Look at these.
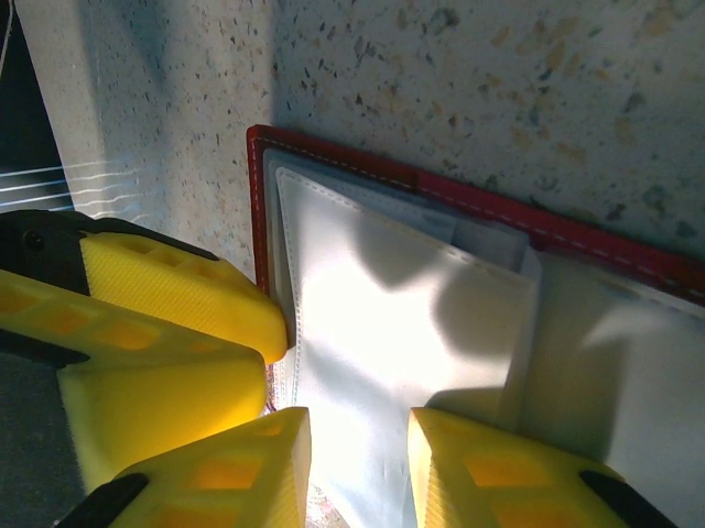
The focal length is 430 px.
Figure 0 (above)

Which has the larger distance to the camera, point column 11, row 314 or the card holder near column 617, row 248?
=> point column 11, row 314
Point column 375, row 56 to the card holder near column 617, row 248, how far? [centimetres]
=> 5.5
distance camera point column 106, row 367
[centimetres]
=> 7.4
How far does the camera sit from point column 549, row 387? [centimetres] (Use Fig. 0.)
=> 7.2
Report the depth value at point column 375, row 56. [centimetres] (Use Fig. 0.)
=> 8.2
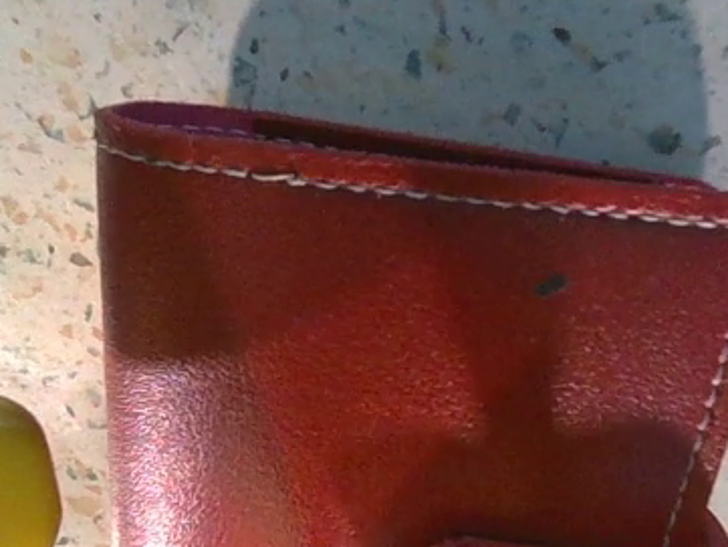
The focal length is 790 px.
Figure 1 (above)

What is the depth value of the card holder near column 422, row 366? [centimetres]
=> 8.3
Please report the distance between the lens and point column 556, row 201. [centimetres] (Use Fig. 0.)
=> 6.3
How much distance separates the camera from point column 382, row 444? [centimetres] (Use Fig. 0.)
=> 10.9
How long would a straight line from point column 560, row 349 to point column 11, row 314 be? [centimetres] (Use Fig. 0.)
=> 9.9
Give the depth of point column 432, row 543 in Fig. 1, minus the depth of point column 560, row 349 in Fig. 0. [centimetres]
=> 2.1
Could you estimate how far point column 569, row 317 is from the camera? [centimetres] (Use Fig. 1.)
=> 8.1
